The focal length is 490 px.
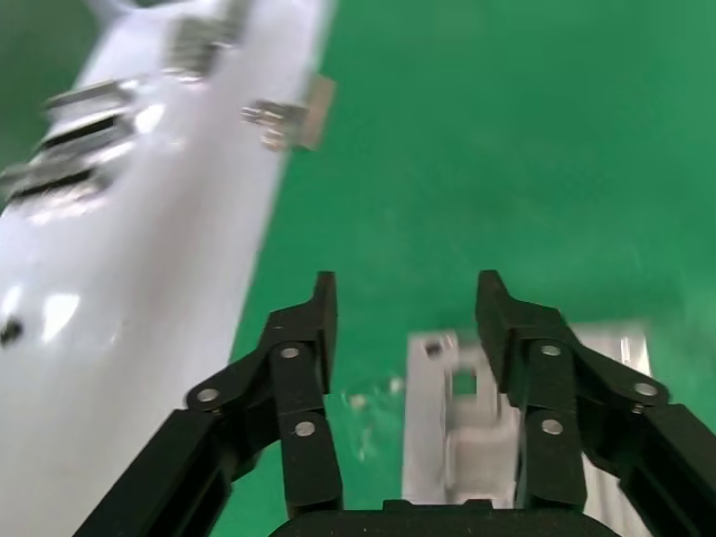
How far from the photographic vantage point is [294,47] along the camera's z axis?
585 millimetres

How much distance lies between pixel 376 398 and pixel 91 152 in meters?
0.497

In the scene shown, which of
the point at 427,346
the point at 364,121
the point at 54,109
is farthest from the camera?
the point at 54,109

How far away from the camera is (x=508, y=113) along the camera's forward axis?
0.313 m

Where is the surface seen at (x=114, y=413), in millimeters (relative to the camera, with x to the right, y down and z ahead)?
(-189, 113, 381)

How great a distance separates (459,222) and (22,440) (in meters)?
0.377

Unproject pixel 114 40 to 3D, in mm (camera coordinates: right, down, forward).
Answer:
(-349, -327, 709)

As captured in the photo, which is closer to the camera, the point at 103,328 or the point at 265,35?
the point at 103,328

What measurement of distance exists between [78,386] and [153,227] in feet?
0.532

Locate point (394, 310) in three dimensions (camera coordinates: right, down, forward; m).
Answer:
(0.021, 0.024, 0.273)

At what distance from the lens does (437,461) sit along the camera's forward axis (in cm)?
22.6

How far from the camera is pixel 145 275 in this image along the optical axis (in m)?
0.450

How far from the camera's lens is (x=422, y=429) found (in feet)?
0.771

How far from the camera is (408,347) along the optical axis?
0.259 metres

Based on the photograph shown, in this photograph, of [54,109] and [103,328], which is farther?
[54,109]

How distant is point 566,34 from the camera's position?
1.080 feet

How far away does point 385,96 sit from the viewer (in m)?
0.355

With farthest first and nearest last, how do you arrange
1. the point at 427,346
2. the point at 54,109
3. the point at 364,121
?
1. the point at 54,109
2. the point at 364,121
3. the point at 427,346

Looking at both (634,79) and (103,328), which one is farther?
(103,328)

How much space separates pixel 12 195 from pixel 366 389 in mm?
468

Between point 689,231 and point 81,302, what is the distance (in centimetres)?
47.3

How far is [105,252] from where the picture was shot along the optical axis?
0.479m

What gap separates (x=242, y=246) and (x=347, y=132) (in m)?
0.155
